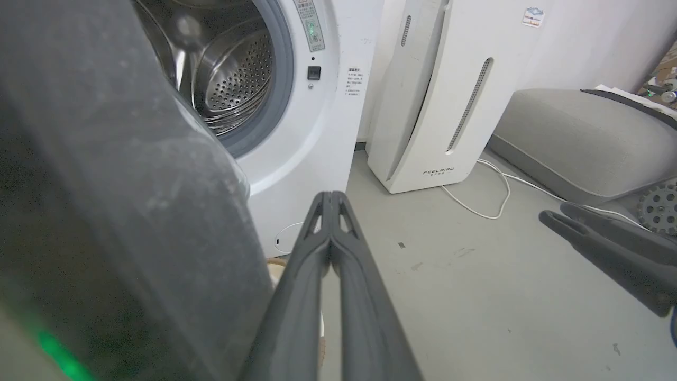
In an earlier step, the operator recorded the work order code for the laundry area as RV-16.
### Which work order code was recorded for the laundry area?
The work order code recorded for the laundry area was RV-16.

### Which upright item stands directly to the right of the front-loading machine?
A tall white appliance with narrow slotted vents stands directly to its right.

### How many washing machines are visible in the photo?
One washing machine

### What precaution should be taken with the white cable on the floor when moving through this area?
Avoid snagging or pulling it

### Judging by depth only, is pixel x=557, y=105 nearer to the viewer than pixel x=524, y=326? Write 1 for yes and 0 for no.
0

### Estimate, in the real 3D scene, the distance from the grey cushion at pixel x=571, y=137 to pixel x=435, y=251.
26.9 inches.

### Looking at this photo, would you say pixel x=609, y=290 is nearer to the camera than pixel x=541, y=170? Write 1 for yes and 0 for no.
1

